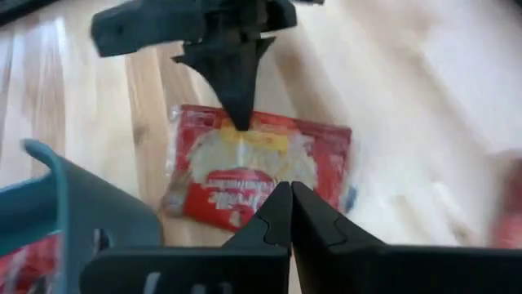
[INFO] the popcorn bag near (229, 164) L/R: left
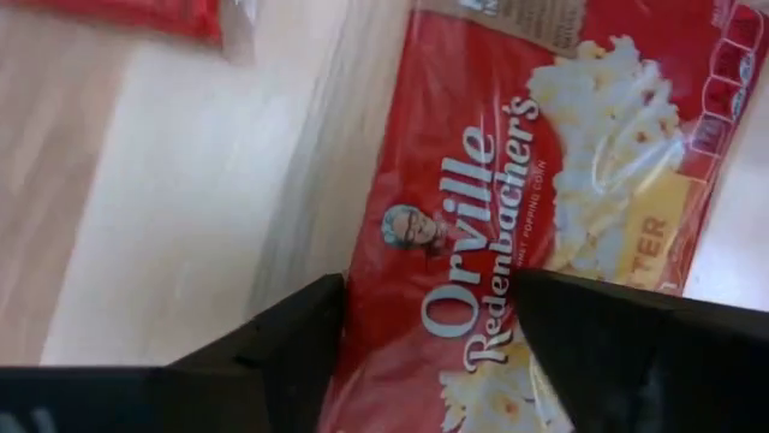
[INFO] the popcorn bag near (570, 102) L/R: right
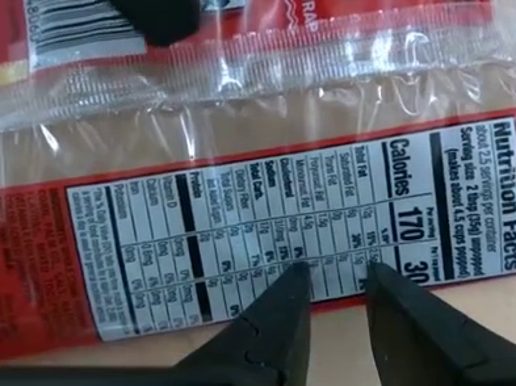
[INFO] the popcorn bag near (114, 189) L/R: left
